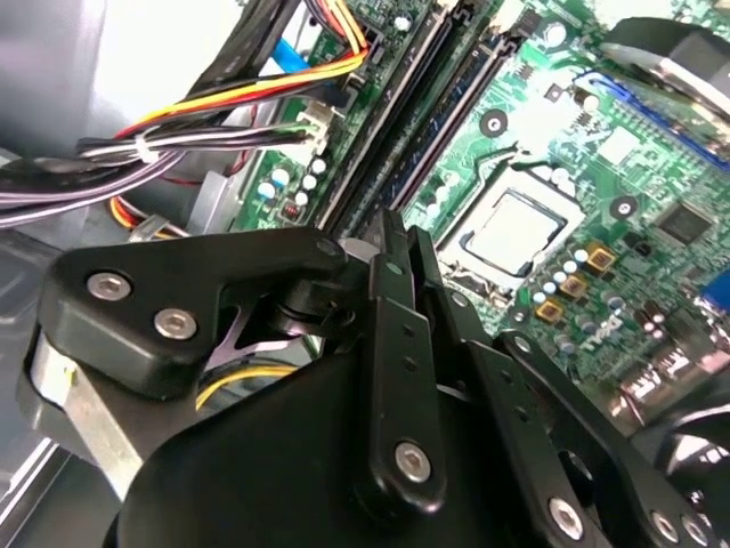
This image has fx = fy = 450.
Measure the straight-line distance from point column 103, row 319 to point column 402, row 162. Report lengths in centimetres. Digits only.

15.0

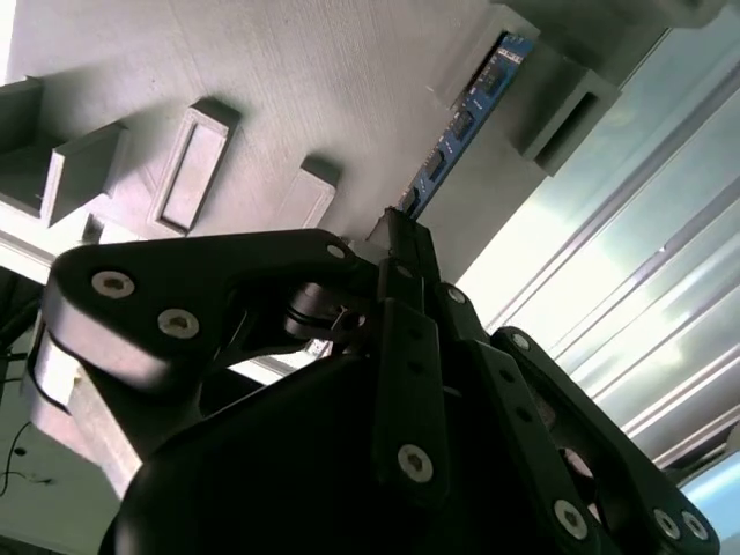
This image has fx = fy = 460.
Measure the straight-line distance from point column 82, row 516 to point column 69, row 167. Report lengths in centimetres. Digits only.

203.1

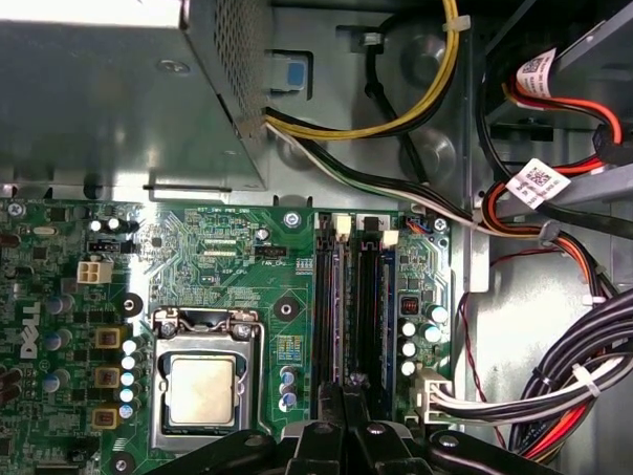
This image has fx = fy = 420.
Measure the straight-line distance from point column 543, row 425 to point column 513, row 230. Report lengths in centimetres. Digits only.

8.0

